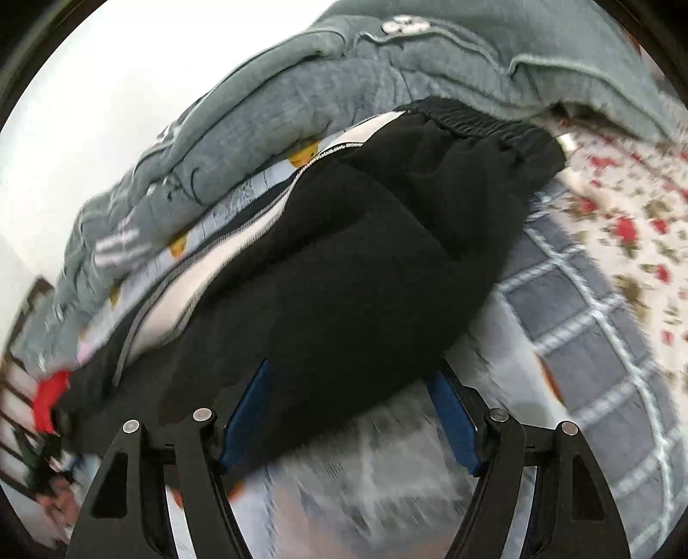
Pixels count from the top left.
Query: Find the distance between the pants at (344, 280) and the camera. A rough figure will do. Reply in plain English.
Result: I'd estimate 13 centimeters.
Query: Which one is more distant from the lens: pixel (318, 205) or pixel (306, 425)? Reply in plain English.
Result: It would be pixel (318, 205).
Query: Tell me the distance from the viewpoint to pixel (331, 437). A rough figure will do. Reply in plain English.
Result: Roughly 11 centimeters.
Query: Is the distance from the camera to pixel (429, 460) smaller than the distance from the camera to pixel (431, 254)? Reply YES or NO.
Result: YES
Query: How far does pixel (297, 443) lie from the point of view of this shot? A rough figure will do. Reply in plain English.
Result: The camera is 11 centimeters from pixel (297, 443).
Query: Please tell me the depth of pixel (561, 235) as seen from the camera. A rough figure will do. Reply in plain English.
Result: It's roughly 11 centimeters from the lens.
